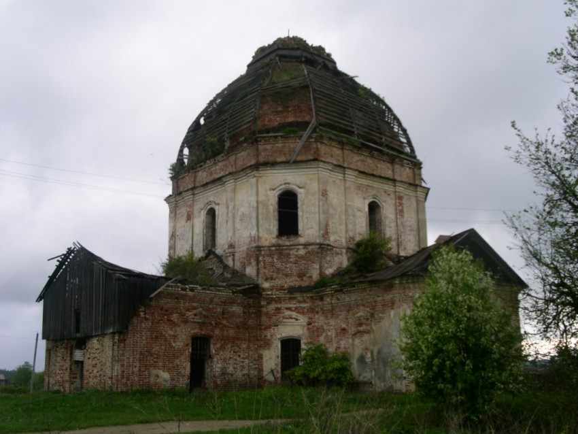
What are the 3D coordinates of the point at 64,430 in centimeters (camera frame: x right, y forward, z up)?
(-437, 1180, -417)

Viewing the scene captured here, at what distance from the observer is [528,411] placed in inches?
487

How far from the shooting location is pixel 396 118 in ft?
86.1

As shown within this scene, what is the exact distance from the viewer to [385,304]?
1878 centimetres

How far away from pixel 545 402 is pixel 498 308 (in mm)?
2186

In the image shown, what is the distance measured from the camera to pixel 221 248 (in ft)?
77.0

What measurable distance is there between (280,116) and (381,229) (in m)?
5.87

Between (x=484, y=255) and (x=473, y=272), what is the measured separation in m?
7.31

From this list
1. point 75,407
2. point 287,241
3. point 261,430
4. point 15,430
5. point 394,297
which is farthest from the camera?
point 287,241

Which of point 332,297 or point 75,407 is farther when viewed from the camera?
point 332,297

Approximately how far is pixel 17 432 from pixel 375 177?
619 inches

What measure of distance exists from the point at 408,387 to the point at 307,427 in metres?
11.2

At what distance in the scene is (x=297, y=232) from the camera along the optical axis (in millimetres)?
22875

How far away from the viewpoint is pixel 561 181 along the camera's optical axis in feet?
37.9

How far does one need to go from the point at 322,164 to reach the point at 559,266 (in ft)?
38.6

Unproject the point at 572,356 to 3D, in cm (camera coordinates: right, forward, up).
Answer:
(506, 1079, -249)

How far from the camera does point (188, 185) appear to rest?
25.8 m

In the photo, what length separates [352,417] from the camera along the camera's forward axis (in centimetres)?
670

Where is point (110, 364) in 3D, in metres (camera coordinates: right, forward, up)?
(-5.49, 18.62, -4.53)

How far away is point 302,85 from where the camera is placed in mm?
23609

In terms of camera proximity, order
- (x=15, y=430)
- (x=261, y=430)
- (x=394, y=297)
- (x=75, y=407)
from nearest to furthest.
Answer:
(x=261, y=430) → (x=15, y=430) → (x=75, y=407) → (x=394, y=297)

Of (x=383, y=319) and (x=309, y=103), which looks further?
(x=309, y=103)

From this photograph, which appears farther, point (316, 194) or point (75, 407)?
point (316, 194)
